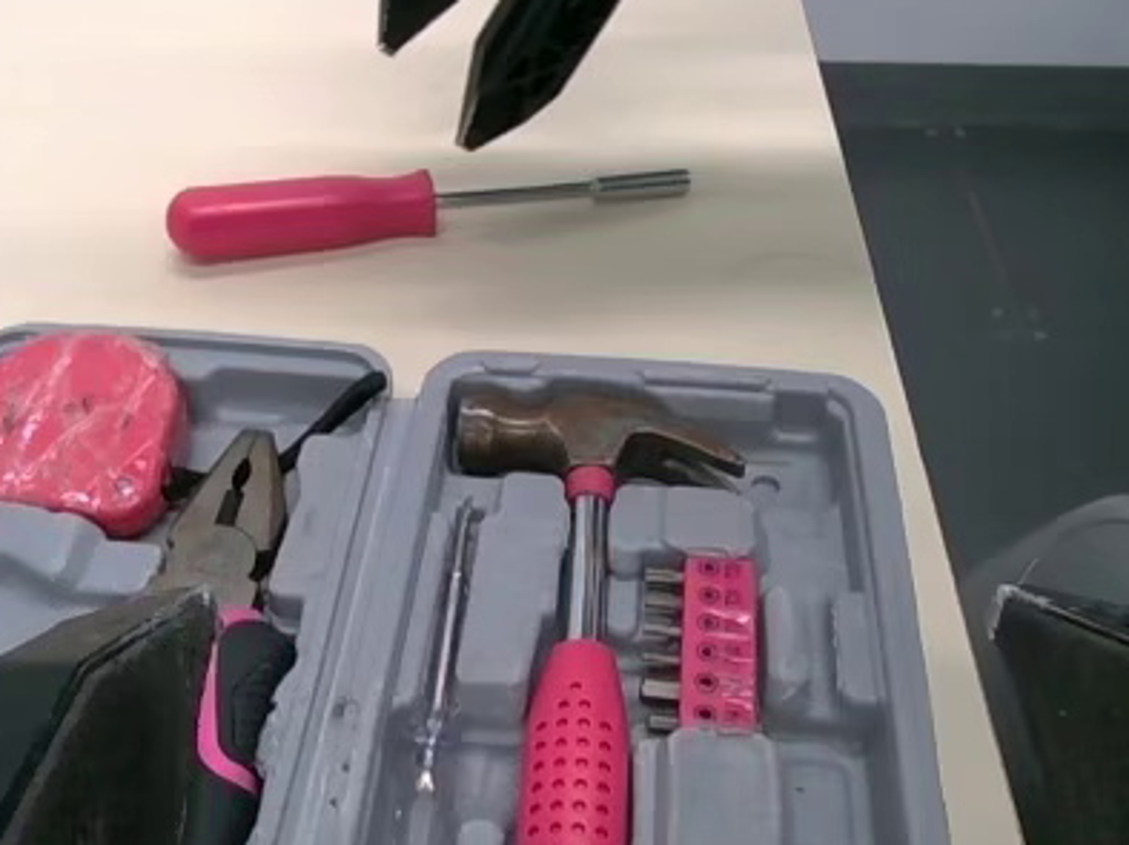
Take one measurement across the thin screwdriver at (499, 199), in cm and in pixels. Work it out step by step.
True size: about 17.4 cm
Edges: (167, 228), (690, 183)
Apparent size = sqrt((690 - 167)^2 + (228 - 183)^2) = 525 px
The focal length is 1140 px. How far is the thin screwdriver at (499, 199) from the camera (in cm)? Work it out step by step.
Distance = focal length * true size / apparent size = 1140 * 17.4 / 525 = 37.8 cm
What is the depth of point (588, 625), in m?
0.25
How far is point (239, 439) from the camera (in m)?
0.29
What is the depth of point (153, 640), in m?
0.09
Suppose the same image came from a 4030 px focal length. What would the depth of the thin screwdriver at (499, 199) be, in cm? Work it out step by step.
Distance = focal length * true size / apparent size = 4030 * 17.4 / 525 = 133.6 cm
